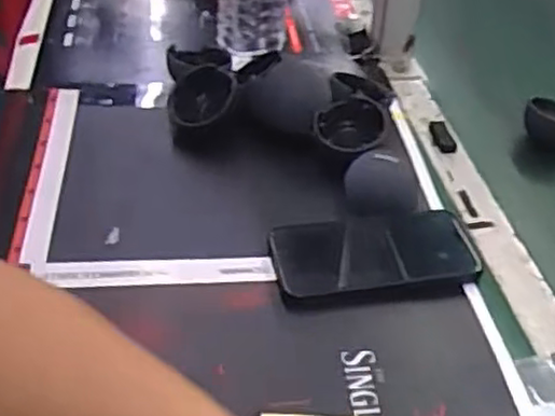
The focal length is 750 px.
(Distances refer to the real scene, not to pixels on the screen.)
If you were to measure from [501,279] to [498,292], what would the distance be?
0.014 meters

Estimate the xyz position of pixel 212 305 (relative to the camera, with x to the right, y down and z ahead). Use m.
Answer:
(-0.043, 0.065, 0.512)

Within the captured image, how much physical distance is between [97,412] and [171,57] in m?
0.413

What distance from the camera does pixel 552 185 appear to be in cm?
67.6

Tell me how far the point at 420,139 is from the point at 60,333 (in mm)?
393

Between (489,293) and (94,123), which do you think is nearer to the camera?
(489,293)

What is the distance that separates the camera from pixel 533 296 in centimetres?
52.8

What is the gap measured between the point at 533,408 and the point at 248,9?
1.461ft

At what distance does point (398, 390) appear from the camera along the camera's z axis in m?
0.463

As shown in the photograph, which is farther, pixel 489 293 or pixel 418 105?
pixel 418 105

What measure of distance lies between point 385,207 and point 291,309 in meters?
0.117

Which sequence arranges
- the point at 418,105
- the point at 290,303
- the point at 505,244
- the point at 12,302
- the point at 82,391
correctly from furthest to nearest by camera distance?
the point at 418,105 → the point at 505,244 → the point at 290,303 → the point at 12,302 → the point at 82,391

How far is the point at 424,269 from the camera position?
1.742ft

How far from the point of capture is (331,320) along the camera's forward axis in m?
0.503

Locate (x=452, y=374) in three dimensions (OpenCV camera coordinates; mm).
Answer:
(110, 104, 471)

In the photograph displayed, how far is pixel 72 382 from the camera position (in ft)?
1.203

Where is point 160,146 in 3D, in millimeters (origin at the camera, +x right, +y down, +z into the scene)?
(-101, -54, 656)

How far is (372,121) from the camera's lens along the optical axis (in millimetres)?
633

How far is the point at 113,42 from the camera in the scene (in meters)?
0.780

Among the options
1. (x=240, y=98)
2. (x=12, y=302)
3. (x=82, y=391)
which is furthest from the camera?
(x=240, y=98)

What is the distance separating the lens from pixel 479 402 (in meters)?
0.455

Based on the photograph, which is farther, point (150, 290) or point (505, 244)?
point (505, 244)

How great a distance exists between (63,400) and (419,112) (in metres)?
0.476
